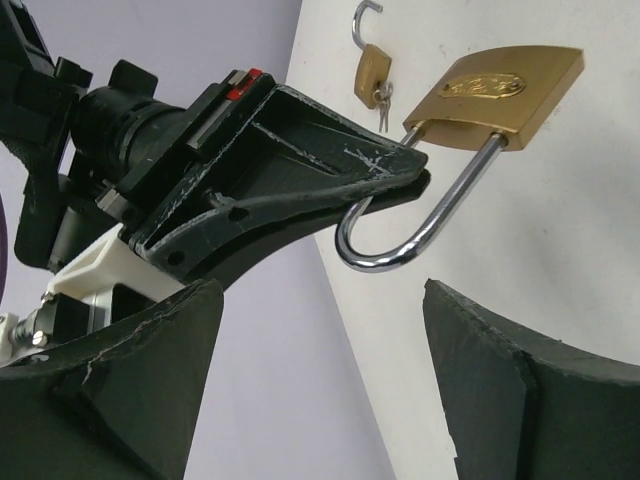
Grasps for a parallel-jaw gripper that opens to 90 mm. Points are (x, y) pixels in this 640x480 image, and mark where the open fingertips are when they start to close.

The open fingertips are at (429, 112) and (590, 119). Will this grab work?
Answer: No

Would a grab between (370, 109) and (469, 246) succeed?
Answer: No

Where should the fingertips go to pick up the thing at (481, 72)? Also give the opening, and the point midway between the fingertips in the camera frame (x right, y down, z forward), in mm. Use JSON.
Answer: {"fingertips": [[387, 247], [447, 56]], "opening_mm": 83, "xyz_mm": [37, -31, 156]}

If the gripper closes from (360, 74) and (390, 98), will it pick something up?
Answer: Yes

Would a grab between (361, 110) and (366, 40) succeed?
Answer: No

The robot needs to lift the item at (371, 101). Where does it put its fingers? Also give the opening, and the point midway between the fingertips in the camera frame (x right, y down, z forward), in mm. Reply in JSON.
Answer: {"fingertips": [[373, 113], [379, 38]], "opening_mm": 90, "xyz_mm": [73, -216, 505]}

